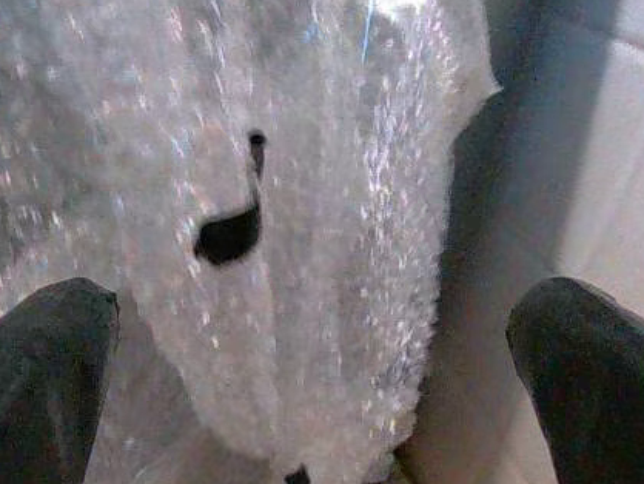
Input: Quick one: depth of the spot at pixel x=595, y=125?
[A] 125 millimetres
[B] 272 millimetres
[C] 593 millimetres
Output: C
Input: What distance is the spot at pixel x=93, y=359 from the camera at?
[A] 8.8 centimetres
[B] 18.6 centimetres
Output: A
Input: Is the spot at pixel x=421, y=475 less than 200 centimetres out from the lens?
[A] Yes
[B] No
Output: A
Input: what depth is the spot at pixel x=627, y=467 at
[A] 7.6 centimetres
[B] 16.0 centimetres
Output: A
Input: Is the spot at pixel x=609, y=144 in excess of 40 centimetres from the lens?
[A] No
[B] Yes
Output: B
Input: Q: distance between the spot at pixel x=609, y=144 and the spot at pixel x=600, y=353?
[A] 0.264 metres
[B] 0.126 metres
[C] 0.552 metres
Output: C
